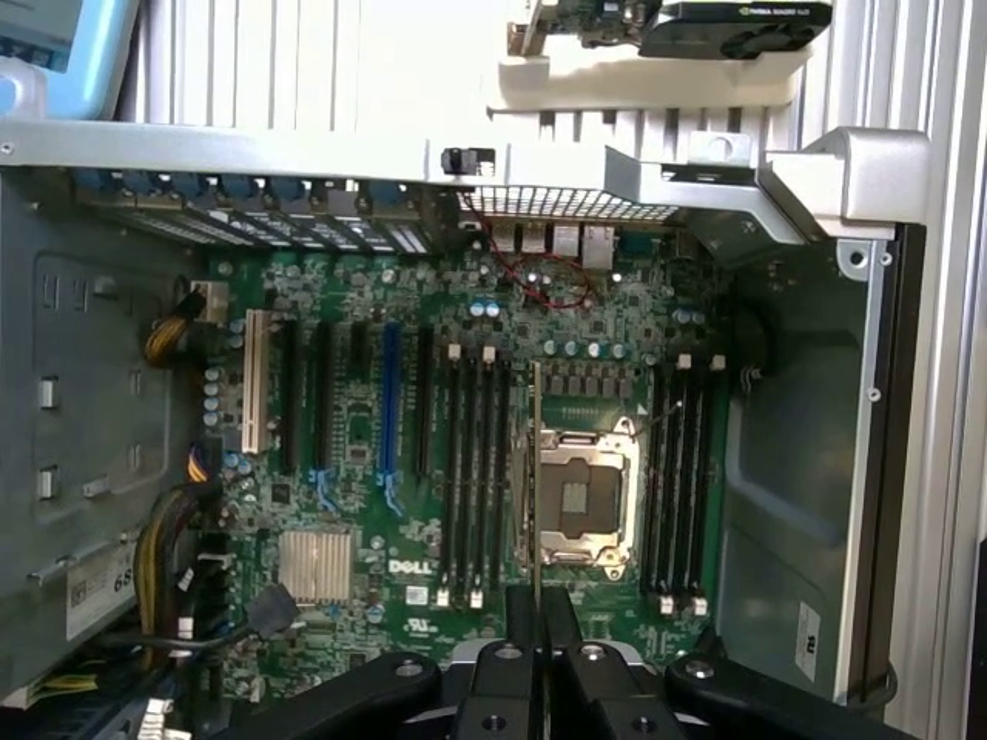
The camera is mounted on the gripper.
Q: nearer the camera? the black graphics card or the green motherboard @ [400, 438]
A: The black graphics card, it seems.
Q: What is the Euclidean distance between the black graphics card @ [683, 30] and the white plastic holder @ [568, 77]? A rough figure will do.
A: Estimated: 8 cm.
